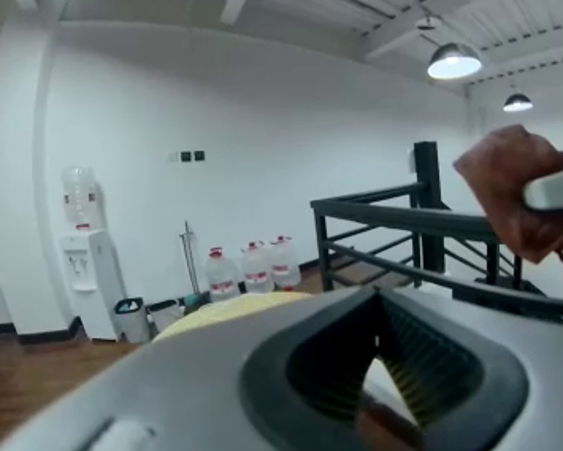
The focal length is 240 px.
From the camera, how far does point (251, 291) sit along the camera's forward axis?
2.64 m

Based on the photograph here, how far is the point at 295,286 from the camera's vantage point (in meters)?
2.77

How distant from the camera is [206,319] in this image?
0.77 metres

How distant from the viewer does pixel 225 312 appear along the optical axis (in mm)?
799

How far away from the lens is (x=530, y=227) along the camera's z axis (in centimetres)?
14.7

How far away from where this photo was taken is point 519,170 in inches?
5.77

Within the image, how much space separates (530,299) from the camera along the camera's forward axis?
1.205 ft

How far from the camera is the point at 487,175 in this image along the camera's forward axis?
0.556 ft

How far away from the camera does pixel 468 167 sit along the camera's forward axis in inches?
7.36
